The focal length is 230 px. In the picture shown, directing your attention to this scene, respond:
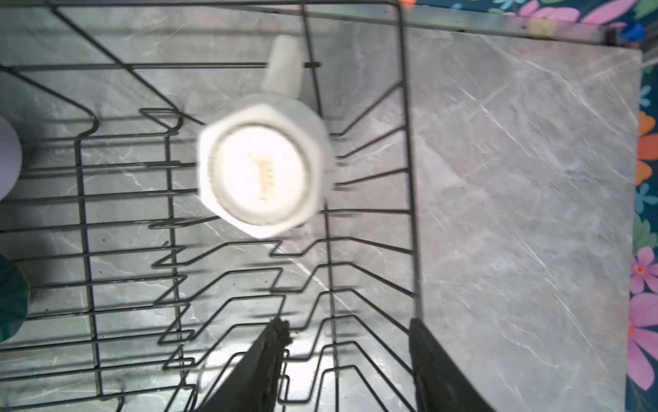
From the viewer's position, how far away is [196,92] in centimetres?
23.7

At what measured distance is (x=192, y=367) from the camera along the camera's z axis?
9.48 inches

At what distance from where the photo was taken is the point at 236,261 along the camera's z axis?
9.58 inches

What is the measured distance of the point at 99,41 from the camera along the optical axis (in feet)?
0.748

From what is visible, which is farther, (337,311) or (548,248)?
(548,248)

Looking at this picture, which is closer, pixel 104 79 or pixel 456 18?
pixel 104 79

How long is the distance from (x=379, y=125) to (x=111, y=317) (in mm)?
333

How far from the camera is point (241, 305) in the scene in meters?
0.245

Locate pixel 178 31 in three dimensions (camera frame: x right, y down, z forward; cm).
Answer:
(-17.0, -16.0, 23.5)

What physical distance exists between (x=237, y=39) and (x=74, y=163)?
19.7cm

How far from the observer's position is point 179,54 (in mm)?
235

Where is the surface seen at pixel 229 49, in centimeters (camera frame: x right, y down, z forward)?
(-12.0, -14.6, 24.0)

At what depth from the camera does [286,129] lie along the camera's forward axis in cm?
10.2

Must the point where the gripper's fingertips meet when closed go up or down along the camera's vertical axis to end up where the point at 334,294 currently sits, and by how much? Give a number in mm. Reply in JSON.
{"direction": "down", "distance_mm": 48}

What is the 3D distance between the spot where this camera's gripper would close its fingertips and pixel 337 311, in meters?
0.174

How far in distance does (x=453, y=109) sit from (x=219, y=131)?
0.252 m

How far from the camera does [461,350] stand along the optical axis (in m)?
0.269

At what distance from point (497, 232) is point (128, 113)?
416mm

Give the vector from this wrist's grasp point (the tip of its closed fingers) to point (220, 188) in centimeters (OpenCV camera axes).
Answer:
(-5.7, -5.5, 1.2)

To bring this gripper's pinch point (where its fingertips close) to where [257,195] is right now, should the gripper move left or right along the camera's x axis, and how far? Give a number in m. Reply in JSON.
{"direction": "left", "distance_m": 0.040}

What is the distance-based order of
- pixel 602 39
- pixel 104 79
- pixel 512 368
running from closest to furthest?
pixel 104 79 < pixel 512 368 < pixel 602 39

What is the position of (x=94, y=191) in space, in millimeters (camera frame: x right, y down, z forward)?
(-249, -7, 228)

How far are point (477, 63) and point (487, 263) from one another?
0.218m

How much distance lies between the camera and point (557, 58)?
0.277 meters

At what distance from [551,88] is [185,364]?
505mm

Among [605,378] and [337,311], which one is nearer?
[337,311]

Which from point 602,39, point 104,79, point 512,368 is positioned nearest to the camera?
point 104,79
